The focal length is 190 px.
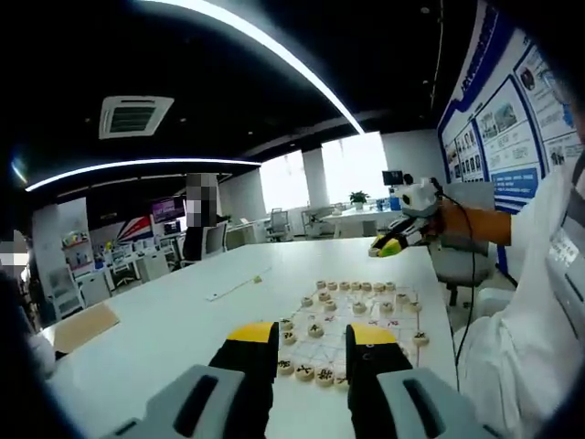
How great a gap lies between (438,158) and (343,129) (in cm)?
247.8

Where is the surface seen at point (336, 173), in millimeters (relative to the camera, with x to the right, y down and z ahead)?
(800, -1635, 4787)

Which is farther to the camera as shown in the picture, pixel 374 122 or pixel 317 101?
pixel 374 122

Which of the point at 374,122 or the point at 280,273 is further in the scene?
the point at 374,122

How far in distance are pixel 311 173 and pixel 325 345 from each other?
17.132 ft

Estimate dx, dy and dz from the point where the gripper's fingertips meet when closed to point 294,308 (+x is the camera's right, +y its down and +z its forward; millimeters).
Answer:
(-22, 110, 285)

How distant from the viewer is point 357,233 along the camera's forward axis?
3.03m

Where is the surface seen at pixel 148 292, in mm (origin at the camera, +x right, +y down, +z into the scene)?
(-665, 235, 591)

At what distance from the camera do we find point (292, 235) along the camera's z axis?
4989mm

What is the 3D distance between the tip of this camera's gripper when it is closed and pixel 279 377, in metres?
0.17

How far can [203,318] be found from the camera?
0.39 meters

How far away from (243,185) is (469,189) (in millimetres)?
6298

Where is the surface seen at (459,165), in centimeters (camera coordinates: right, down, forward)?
(279.5, -128.5, 252.7)

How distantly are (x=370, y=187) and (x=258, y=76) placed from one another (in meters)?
3.54

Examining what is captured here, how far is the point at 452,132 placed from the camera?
2.41 m

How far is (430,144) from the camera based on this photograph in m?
3.57

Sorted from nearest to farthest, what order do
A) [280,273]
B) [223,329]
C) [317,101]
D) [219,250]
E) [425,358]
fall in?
[425,358], [223,329], [280,273], [219,250], [317,101]

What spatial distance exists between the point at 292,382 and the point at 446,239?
4.518 feet

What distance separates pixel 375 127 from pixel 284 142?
2.33 m

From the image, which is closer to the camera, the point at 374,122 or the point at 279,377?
the point at 279,377

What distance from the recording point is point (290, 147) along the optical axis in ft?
16.85

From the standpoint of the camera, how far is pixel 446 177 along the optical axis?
3507 millimetres

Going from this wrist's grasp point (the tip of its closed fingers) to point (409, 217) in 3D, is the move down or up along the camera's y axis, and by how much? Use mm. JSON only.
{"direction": "up", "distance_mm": 93}

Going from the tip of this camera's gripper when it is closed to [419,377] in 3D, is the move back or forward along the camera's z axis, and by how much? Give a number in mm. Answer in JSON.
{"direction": "back", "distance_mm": 77}

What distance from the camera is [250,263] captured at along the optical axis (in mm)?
840

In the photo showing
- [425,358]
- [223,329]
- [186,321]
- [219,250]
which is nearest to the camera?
[425,358]

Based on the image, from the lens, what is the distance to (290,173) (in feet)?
17.85
